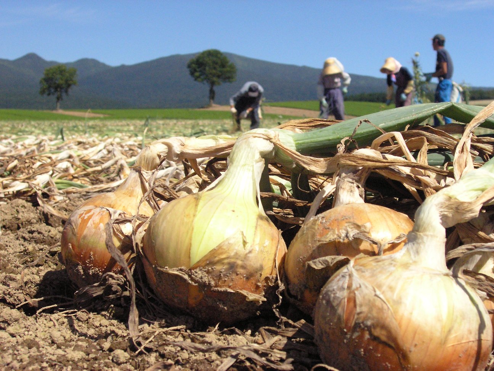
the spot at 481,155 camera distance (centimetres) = 45
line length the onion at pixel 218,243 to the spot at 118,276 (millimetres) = 74
